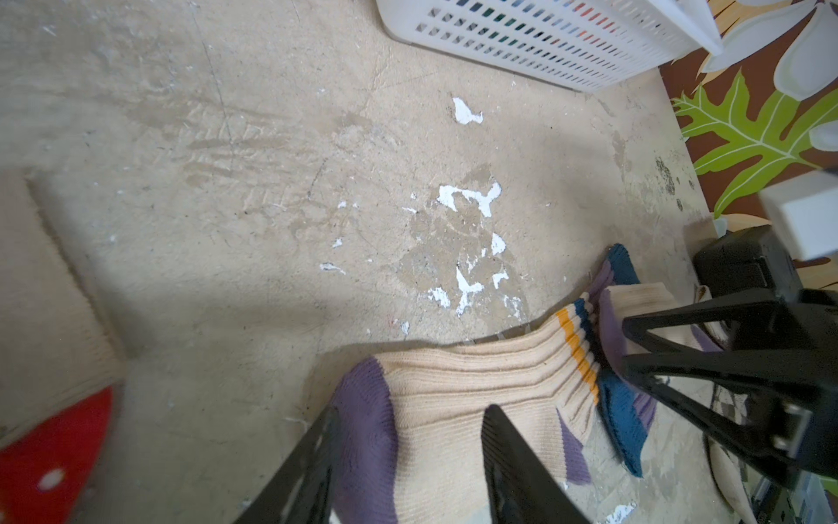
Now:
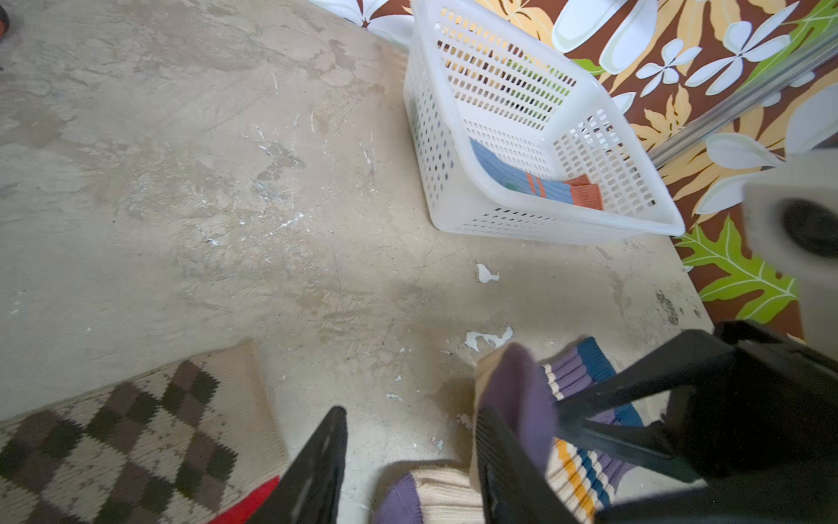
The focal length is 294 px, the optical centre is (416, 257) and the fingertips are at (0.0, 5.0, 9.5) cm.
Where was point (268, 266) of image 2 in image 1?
[50, 41]
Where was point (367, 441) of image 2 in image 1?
[289, 329]
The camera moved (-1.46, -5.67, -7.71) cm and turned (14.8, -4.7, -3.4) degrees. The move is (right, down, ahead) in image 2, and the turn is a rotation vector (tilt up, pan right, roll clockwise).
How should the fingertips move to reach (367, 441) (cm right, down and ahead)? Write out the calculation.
Match in image 1: (289, 329)
Lens distortion: small
With the camera's turn undone = (289, 329) rotated by (-14.8, 4.7, 3.4) degrees = (299, 405)
Disparity in x = 299 - 367 = -68 px
Pixels from centre = 299 - 416 = -117 px
Depth = (focal length * move right - pixels from centre * move ahead) / disparity = (294 * (-1.46) - (-117) * (-7.71)) / (-68) = (-429.24 - 902.07) / (-68) = -1331.31 / (-68) = 19.6 cm
Right of the camera: about -3.2 cm
Down from the camera: about 11.5 cm
From the fingertips = (right, down, depth) - fingertips = (-3.2, 11.5, 19.6) - (0.0, 5.0, 9.5) = (-3.2, 6.5, 10.1) cm
Is that point where the fingertips would close? no
